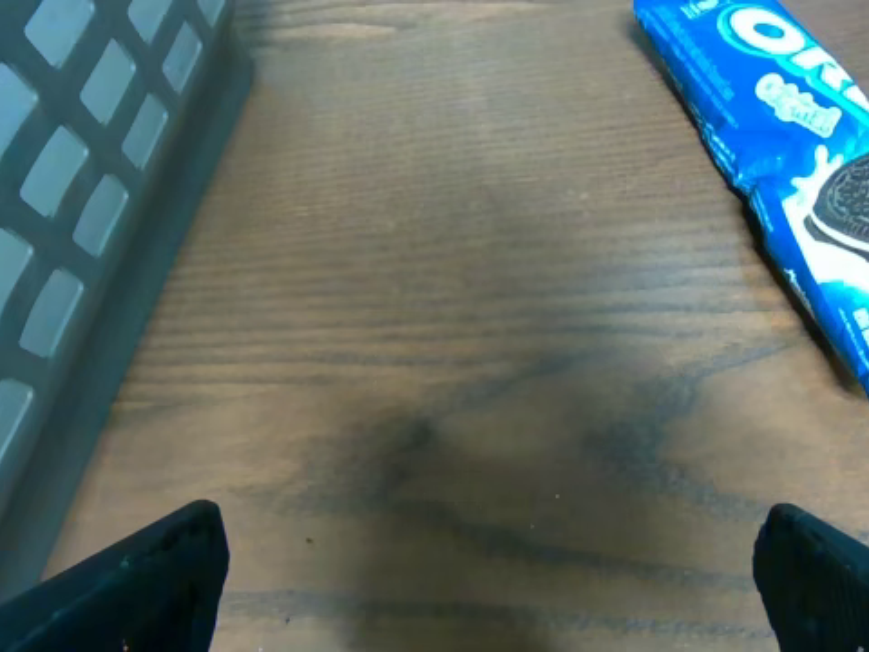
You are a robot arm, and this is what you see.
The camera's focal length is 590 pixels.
| three-part gripper move to the oreo pack located at [813, 156] | right by 0.109 meters, up by 0.038 meters and forward by 0.128 meters |
| the large grey plastic basket located at [73, 96] sideways distance from gripper | left by 0.119 meters |
| forward TCP travel left to the large grey plastic basket located at [73, 96] | 0.110 meters |
| the large grey plastic basket located at [73, 96] height off gripper centerline, wrist view | up by 0.058 meters |
